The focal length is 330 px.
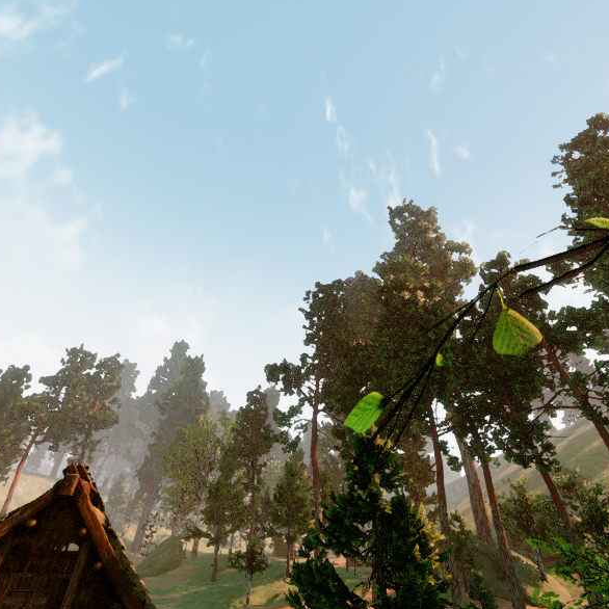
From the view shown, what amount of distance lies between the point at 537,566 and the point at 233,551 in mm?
70489

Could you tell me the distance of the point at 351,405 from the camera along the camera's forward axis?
36.5 metres

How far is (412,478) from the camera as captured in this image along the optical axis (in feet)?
110

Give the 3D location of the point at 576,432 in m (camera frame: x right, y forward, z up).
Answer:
(64.41, 79.91, -30.36)

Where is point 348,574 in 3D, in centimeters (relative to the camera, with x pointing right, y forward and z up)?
(498, 3840, -3038)

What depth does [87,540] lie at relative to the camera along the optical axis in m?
10.4

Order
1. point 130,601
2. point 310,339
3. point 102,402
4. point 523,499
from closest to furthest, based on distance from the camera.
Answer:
1. point 130,601
2. point 523,499
3. point 310,339
4. point 102,402

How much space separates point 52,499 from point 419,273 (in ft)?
155

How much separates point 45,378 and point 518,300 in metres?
83.7

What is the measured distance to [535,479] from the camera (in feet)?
199

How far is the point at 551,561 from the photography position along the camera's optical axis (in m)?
37.1

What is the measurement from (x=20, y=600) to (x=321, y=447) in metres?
72.9

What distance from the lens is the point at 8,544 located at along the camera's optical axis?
968 centimetres

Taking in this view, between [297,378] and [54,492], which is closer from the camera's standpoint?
[54,492]

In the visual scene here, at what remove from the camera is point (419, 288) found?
128 ft

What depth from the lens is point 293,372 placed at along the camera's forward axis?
4185 cm

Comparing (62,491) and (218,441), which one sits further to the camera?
(218,441)

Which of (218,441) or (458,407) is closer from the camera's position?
(458,407)

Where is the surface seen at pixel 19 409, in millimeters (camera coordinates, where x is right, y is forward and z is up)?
(-52482, 61610, -19368)

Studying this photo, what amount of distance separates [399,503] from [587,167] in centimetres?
4534

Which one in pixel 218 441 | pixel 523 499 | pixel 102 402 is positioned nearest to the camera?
pixel 523 499

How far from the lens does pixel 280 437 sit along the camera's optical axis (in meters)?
41.1

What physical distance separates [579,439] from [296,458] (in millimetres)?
57572
